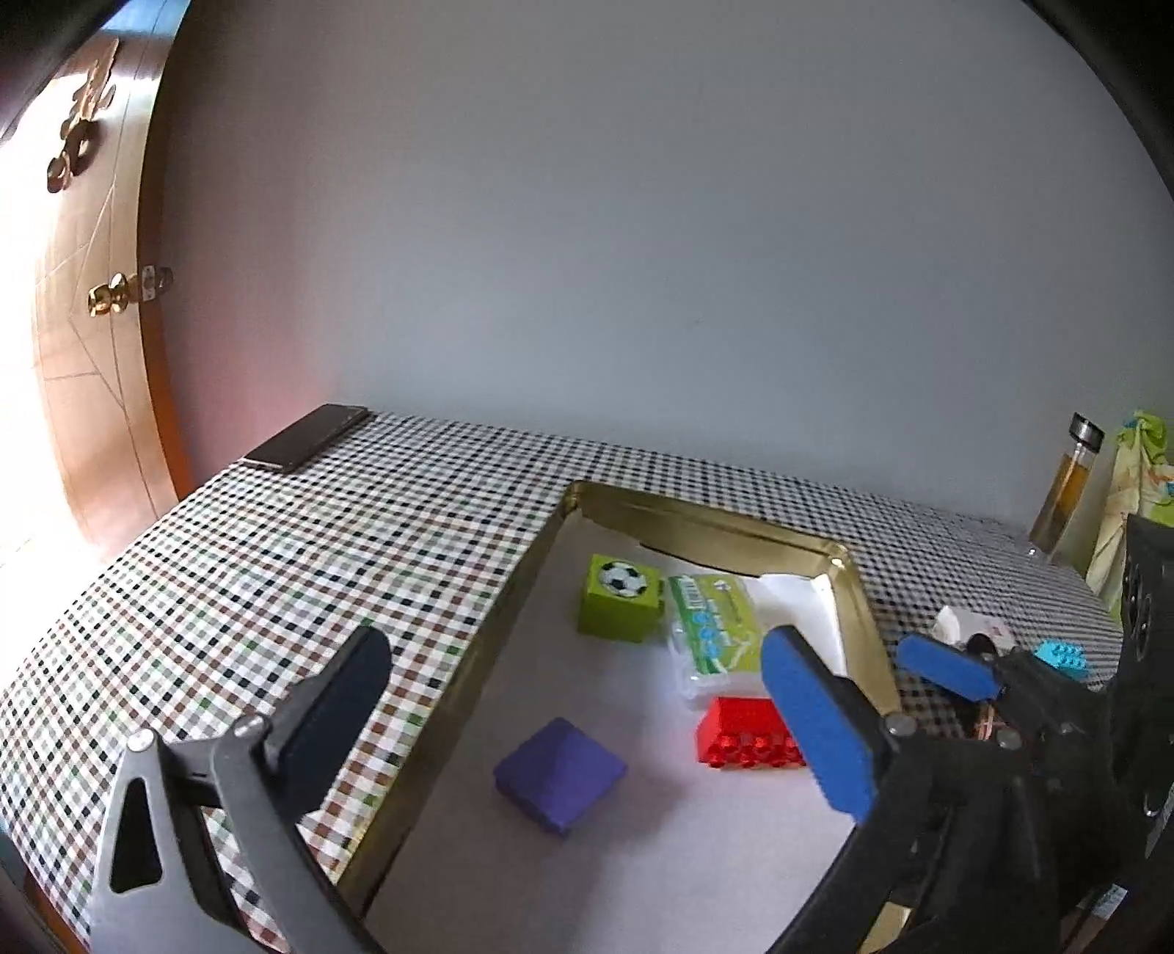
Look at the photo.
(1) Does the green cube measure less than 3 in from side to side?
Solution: Yes
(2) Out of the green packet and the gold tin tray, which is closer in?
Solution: The green packet
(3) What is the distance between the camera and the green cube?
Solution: 8.7 in
